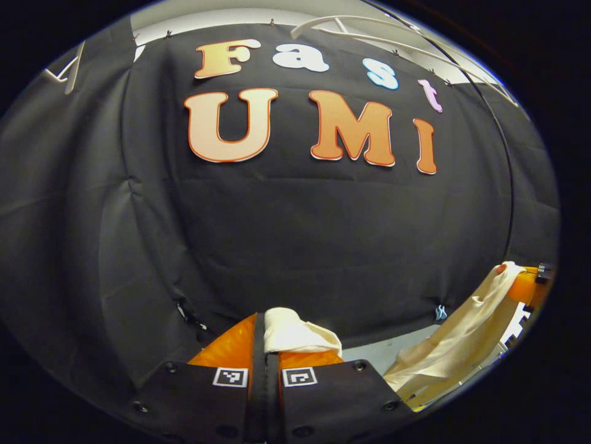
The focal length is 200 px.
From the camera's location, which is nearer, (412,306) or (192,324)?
(192,324)

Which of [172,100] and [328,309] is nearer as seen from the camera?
[172,100]

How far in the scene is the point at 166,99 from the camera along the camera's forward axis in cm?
44.9

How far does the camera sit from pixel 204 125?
1.635 feet

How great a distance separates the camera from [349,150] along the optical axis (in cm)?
63.2

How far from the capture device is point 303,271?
78.6 cm

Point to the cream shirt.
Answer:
(295,332)

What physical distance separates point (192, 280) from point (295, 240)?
0.48 m

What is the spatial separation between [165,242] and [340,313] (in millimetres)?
884

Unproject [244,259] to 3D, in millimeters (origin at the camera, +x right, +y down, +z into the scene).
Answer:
(-189, 161, 713)

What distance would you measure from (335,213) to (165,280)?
72.9 centimetres

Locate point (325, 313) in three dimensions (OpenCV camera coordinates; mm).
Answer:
(164, 510, 877)

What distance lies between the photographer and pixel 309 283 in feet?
2.67

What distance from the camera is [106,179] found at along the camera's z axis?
39.8 cm

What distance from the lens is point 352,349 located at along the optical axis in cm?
91.0

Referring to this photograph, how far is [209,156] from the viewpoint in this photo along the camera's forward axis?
542 mm

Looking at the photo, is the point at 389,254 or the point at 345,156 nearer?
the point at 345,156

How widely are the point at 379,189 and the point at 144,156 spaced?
855 millimetres
